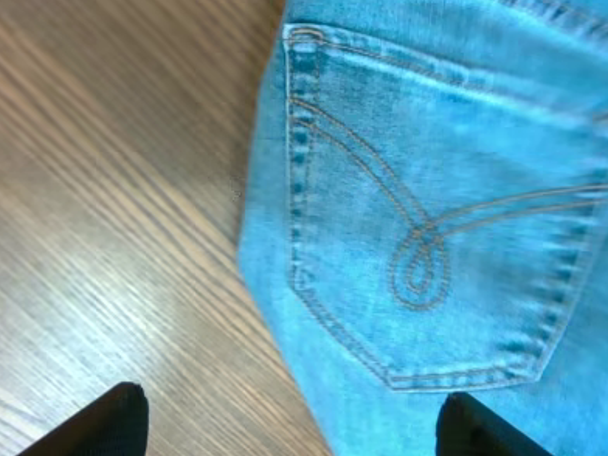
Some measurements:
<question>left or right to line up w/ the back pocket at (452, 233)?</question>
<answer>right</answer>
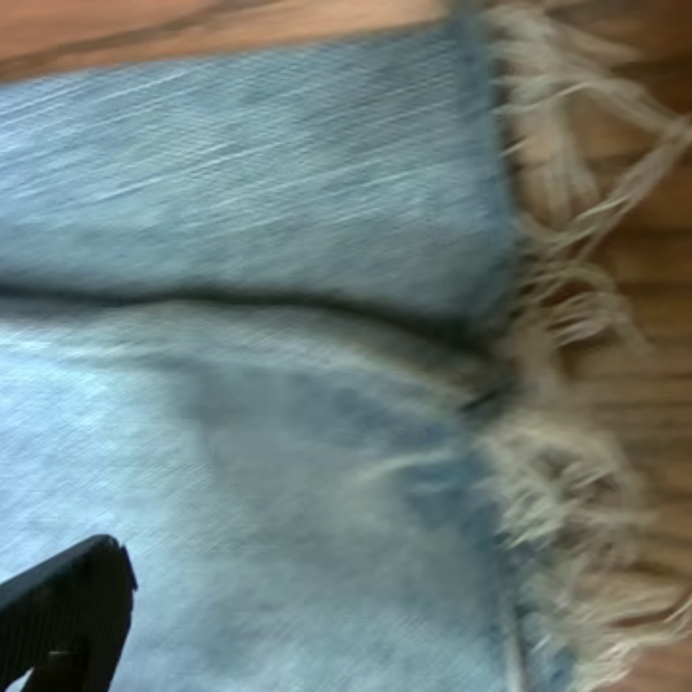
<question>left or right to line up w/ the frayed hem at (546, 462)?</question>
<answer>right</answer>
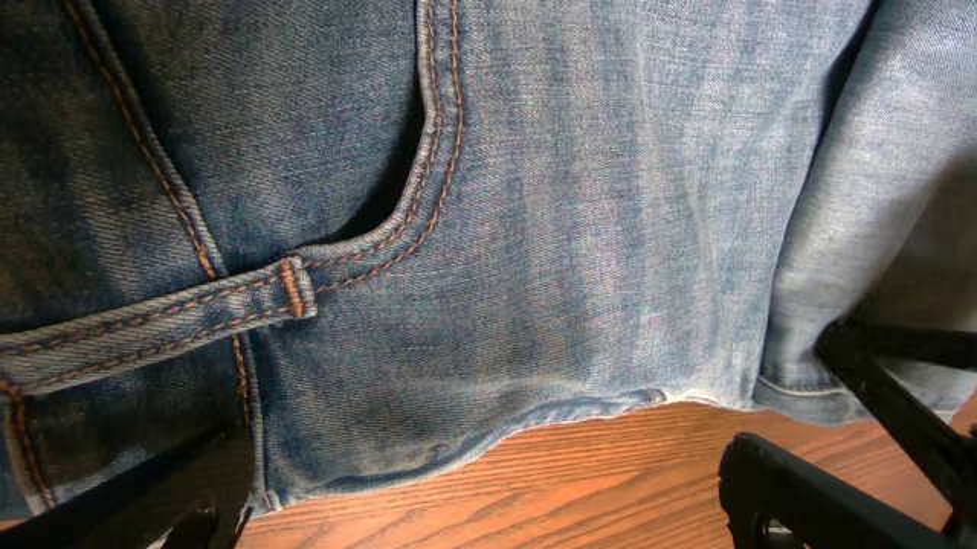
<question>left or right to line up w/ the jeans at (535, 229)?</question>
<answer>right</answer>
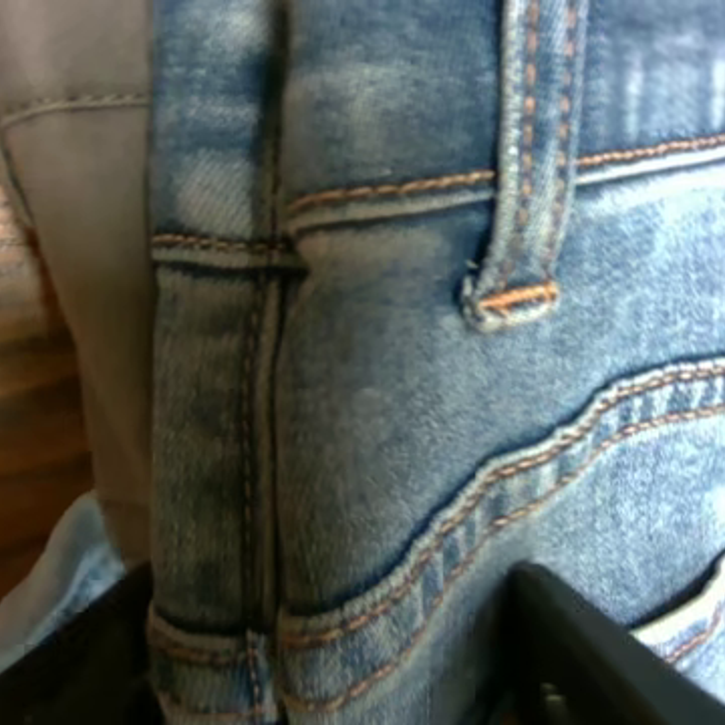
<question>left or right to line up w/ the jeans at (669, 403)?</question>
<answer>right</answer>
